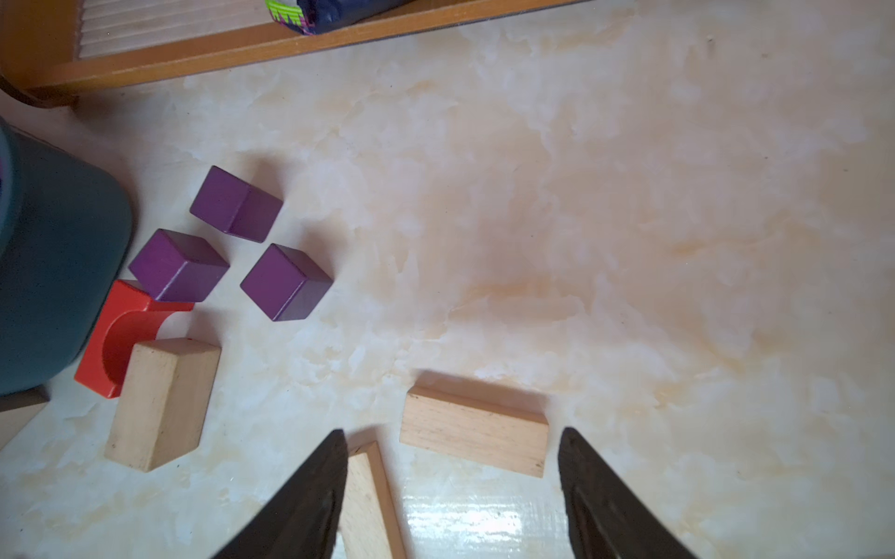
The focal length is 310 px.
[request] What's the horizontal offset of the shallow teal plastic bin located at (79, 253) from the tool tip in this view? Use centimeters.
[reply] 21.9 cm to the left
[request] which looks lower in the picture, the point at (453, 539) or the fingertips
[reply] the point at (453, 539)
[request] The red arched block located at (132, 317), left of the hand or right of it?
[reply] left
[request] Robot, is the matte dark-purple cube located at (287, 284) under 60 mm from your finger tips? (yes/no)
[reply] no
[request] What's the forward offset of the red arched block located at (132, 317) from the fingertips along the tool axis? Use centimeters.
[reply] 8.9 cm
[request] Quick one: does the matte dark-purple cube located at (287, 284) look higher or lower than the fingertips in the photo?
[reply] higher
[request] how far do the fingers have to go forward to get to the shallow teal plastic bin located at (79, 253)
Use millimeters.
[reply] 104 mm
